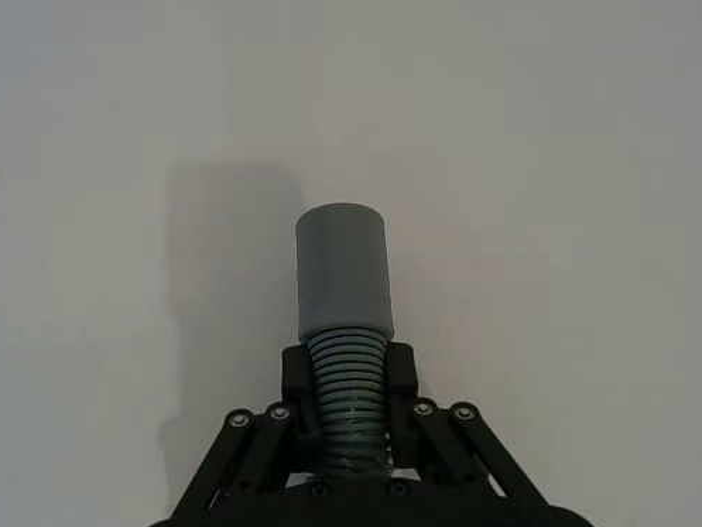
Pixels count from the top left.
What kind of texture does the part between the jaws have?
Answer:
Ridged rings, like a coil or screw thread
What's the camera depth reading for the socket pipe located at (x=345, y=274)? Measure in cm. Roughly is fine.
Answer:
About 18 centimeters
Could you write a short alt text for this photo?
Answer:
A black gripper holds a grey cylindrical piece with a ribbed lower section in front of a plain pale surface.
Guess how far point (x=615, y=413) is from the lens. Measure in cm. Roughly is fine.
Answer:
About 18 centimeters
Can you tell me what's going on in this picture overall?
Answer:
A black mechanical gripper at the bottom of the view is pinching a grey cylindrical object between its two jaws. Behind it is a plain, pale surface with a soft shadow falling to the left. Nothing else is lying around.
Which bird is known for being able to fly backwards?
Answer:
The hummingbird
